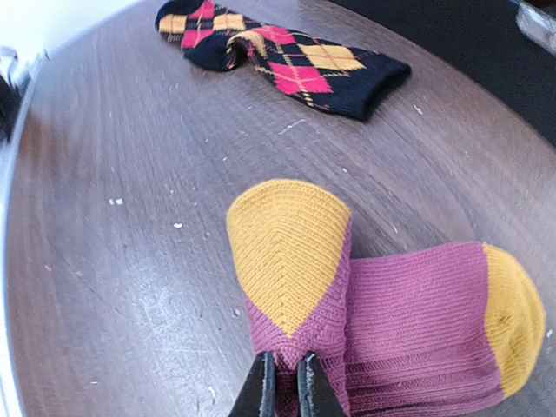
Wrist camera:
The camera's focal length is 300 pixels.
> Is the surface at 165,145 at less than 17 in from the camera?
yes
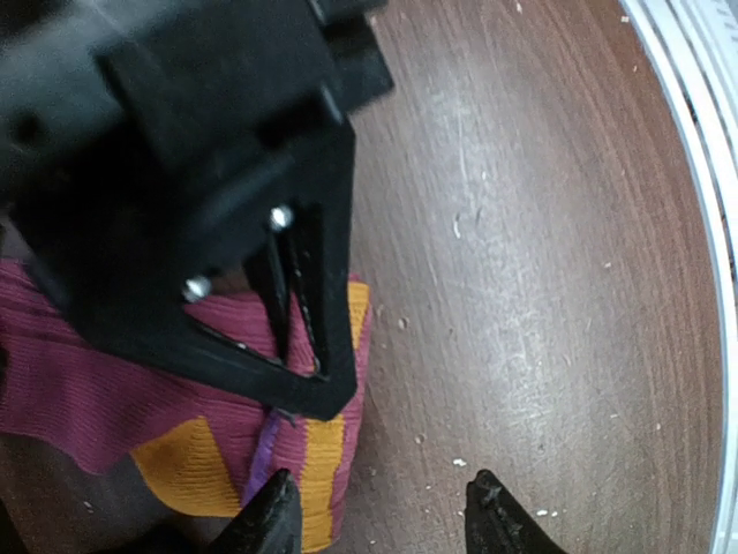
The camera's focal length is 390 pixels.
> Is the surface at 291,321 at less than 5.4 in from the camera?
yes
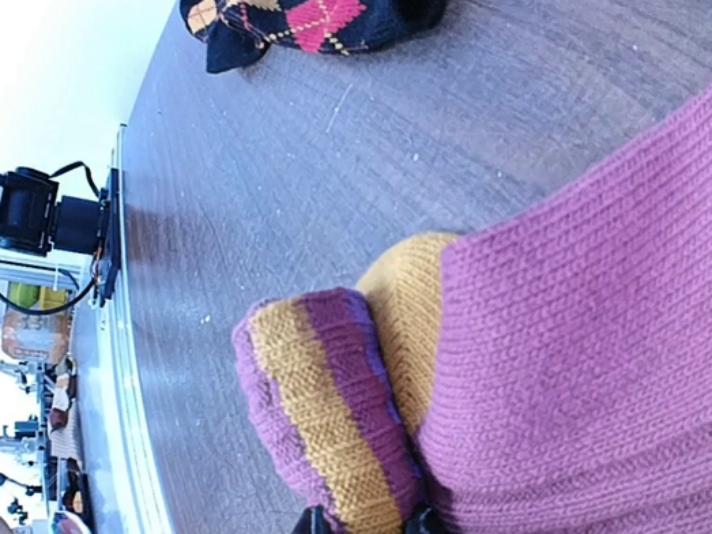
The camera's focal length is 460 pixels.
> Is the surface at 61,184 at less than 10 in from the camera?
no
